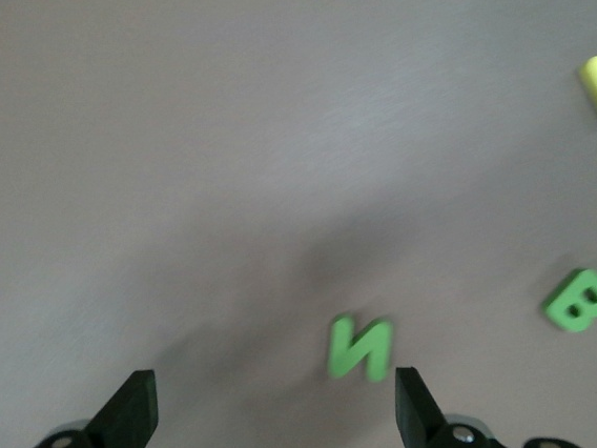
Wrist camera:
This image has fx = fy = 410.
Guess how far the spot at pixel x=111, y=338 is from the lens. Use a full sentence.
The spot at pixel x=111, y=338 has a depth from the camera of 0.223 m.
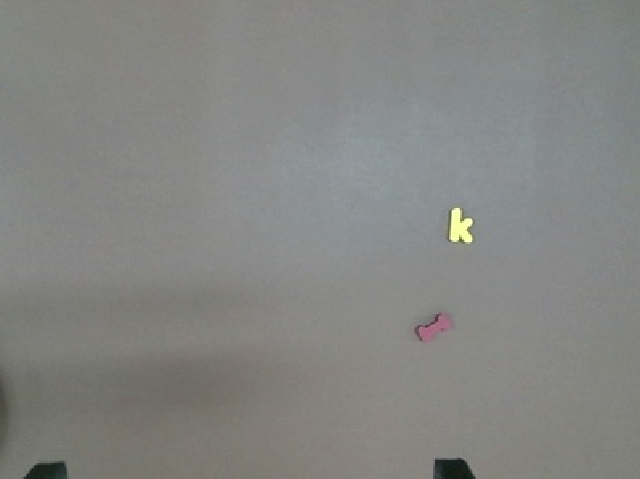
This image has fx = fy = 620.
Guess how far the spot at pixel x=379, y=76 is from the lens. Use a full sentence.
The spot at pixel x=379, y=76 has a depth from the camera of 0.617 m.
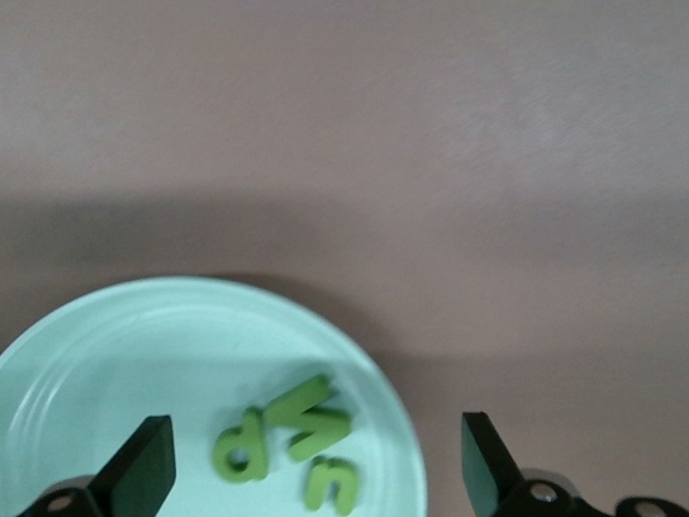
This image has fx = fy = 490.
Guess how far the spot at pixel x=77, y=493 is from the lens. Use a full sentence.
The spot at pixel x=77, y=493 has a depth from the camera of 0.109 m.
